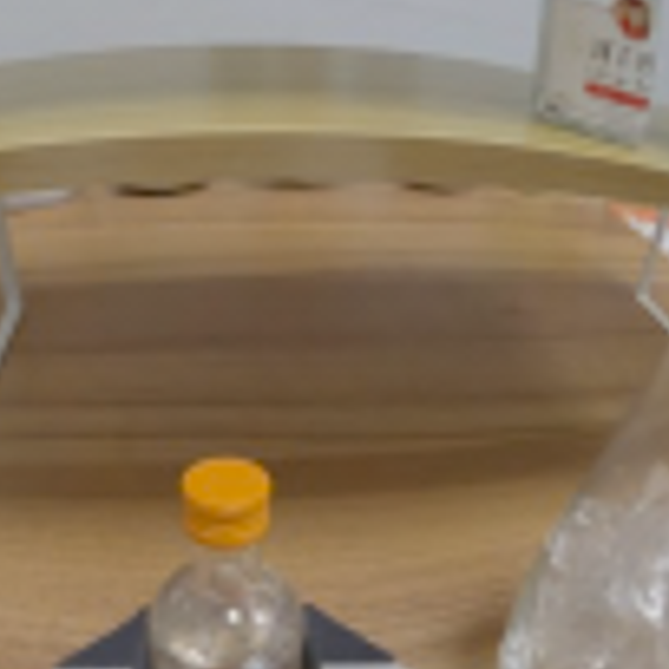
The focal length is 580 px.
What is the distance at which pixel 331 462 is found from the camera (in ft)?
0.827

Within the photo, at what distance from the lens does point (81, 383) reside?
0.907 feet

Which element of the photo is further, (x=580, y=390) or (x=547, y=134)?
(x=580, y=390)

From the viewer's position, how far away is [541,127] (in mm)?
146

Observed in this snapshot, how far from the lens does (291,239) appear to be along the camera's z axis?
1.463 ft

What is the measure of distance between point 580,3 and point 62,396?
0.915ft

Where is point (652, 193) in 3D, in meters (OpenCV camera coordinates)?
(0.090, -0.038, 0.136)

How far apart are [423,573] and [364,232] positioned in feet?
1.029

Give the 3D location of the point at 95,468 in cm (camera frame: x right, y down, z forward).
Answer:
(-10.2, 6.0, 22.9)

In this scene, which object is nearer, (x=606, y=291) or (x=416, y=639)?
(x=416, y=639)

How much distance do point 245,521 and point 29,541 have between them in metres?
0.150

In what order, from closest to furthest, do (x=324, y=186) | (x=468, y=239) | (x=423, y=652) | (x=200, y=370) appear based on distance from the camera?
(x=423, y=652) < (x=200, y=370) < (x=468, y=239) < (x=324, y=186)

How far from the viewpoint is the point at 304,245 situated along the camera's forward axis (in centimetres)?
43.7

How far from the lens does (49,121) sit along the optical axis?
0.377 feet

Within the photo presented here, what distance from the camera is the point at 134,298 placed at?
0.351m

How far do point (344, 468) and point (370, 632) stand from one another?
3.19 inches

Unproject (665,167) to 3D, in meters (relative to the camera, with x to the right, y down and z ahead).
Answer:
(0.096, -0.045, 0.136)

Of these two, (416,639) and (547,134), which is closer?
(547,134)

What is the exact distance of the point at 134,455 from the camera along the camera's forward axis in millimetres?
239

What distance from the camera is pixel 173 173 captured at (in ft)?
0.360

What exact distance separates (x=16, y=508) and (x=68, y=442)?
1.71 inches

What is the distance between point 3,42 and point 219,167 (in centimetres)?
194.9

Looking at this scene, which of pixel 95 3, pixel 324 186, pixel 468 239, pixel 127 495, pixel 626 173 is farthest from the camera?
pixel 95 3
